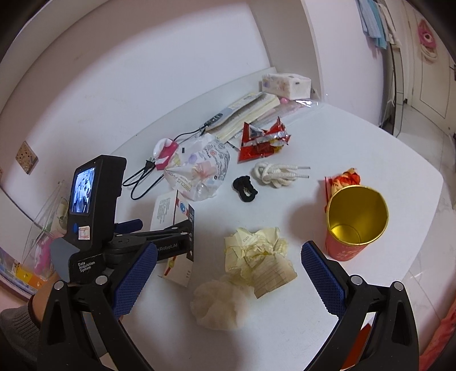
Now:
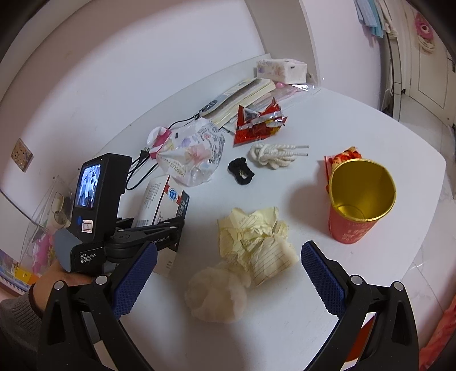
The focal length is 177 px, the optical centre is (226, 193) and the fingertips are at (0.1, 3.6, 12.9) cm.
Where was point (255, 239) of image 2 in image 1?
[257, 256]
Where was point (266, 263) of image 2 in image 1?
[267, 278]
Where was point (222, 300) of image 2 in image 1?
[226, 310]
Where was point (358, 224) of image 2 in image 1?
[350, 246]
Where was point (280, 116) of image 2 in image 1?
[284, 136]
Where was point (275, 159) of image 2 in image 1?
[278, 178]
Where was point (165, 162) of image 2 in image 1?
[172, 177]
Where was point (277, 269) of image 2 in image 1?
[276, 284]
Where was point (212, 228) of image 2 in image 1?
[219, 246]
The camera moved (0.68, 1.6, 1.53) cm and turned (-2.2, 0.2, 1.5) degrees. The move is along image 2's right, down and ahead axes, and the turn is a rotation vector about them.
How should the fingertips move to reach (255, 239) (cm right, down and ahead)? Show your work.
Match in image 1: (257, 256)
Lens distortion: small
Corrected for the turn = (257, 256) rotated by (2.2, -0.2, -1.5) degrees = (258, 248)
Disparity in y = 248 - 239 = 9 px, too small to triangulate
Depth by eye ≈ 17.6 cm
Right of the camera ≈ 3.0 cm
Down from the camera ≈ 4.7 cm
From the fingertips = (right, down, depth) - fingertips = (3.0, 4.7, 17.6) - (0.1, 3.6, 12.9) = (2.9, 1.1, 4.7) cm
Is that point where the fingertips would close? no
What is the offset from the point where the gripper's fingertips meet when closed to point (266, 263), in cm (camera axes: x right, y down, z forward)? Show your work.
Match in image 1: (267, 278)
Lens distortion: too large to triangulate
Depth by eye ≈ 14.8 cm
Right of the camera ≈ 3.6 cm
Down from the camera ≈ 6.3 cm
From the fingertips = (right, down, depth) - fingertips = (3.6, 6.3, 14.8) - (0.1, 3.6, 12.9) = (3.5, 2.7, 1.9) cm
Is that point where the fingertips would close? no
